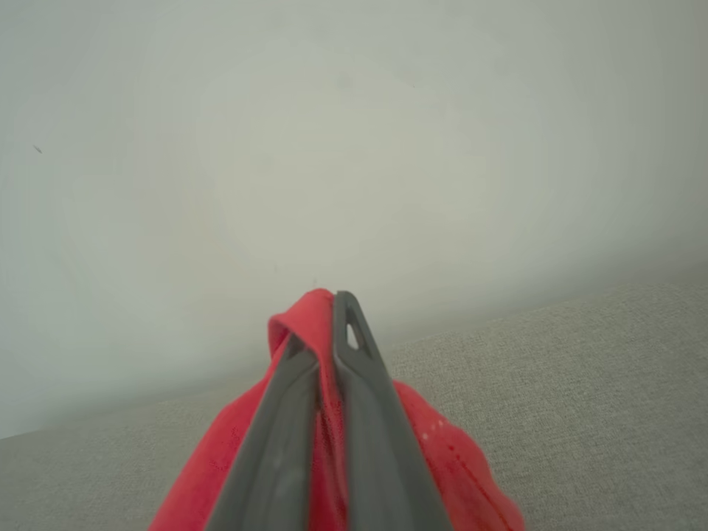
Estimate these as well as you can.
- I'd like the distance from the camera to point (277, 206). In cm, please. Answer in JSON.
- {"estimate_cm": 39.0}
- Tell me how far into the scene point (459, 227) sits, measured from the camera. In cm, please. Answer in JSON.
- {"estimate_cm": 39.5}
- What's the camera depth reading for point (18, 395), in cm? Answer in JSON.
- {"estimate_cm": 55.1}
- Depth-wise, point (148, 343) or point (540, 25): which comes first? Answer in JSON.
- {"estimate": "point (540, 25)"}
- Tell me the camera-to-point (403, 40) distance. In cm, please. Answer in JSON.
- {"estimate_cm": 31.7}
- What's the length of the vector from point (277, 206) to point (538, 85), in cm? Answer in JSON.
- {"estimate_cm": 26.7}
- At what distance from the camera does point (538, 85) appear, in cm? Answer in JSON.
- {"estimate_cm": 33.0}
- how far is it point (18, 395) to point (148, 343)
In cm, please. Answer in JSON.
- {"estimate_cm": 29.4}
